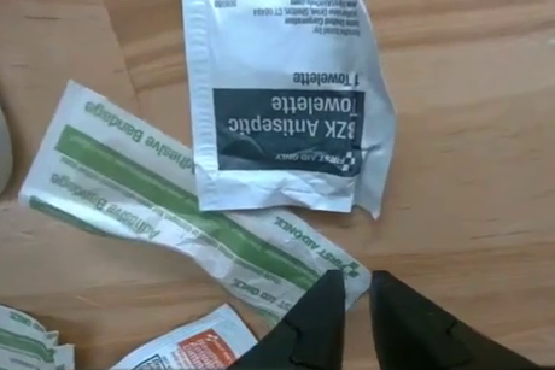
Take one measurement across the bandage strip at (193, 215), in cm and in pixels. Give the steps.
True span ≈ 9.5 cm
Edges: (44, 140), (357, 298)
Span in the image = √((357 − 44)² + (298 − 140)²) = 351 px
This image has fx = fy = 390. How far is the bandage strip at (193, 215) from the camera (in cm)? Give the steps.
Distance from the camera = focal length × true span / span in the image = 390 × 9.5 / 351 = 10.6 cm
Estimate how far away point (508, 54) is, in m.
0.085
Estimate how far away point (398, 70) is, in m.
0.088
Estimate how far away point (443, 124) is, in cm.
9.1
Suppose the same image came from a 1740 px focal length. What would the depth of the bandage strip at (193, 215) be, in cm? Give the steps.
Distance from the camera = focal length × true span / span in the image = 1740 × 9.5 / 351 = 47.1 cm
